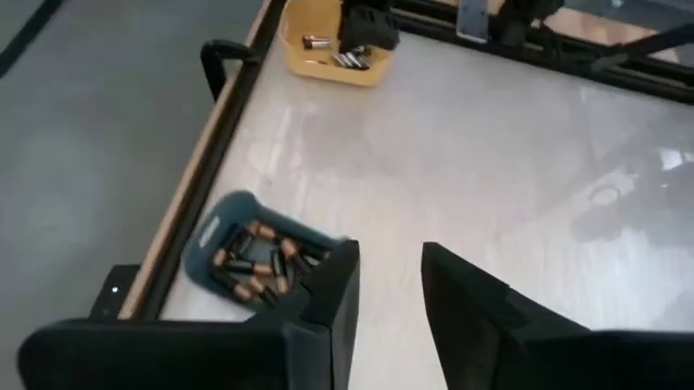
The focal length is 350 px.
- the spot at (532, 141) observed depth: 0.5 meters.
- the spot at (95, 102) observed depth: 1.5 meters.
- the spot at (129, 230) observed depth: 1.2 meters.
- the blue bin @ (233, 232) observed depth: 0.4 meters.
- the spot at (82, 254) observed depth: 1.2 meters.
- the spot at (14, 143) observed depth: 1.3 meters.
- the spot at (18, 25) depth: 1.6 meters.
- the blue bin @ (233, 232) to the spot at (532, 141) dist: 0.4 meters.
